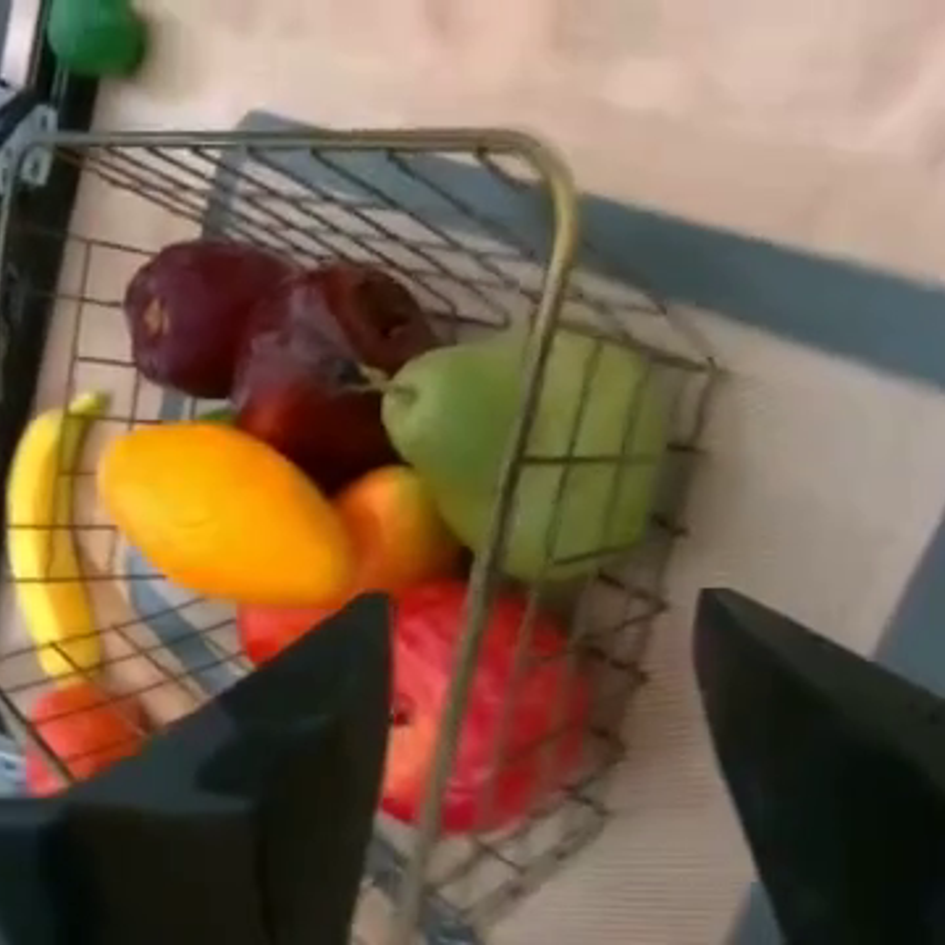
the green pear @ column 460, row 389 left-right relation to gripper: left
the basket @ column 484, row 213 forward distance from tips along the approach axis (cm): 25
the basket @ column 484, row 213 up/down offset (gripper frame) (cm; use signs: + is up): 4
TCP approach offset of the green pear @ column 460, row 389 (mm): 120
